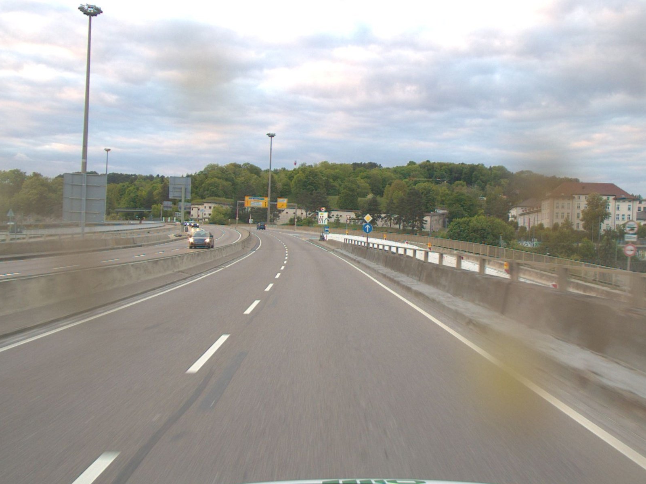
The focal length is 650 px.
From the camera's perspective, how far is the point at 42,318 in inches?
459

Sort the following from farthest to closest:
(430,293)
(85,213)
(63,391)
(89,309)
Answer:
(85,213) > (430,293) > (89,309) > (63,391)

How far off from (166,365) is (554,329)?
5.52m

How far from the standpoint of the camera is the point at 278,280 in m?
23.2

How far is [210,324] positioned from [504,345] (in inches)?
203

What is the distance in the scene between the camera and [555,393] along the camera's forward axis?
651 centimetres

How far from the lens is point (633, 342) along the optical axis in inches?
285

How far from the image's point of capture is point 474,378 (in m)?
7.29

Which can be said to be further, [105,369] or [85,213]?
[85,213]

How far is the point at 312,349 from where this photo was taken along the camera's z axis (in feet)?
29.8

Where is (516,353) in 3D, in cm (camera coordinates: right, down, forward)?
(265, 145, 888)

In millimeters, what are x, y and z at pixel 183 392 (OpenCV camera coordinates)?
(-1401, 1441, 6589)

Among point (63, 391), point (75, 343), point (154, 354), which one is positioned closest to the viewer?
point (63, 391)

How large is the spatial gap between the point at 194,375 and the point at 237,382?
0.71m

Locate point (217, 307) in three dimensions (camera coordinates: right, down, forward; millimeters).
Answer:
(-2329, 1384, 14422)

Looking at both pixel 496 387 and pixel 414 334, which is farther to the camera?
pixel 414 334

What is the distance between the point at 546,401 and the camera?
6.22m

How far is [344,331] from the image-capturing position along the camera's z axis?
10848mm

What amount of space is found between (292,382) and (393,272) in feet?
61.7

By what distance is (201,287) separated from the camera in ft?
66.1

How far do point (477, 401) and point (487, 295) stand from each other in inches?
297

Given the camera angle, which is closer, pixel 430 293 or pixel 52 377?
pixel 52 377

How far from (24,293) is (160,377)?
6.38 m
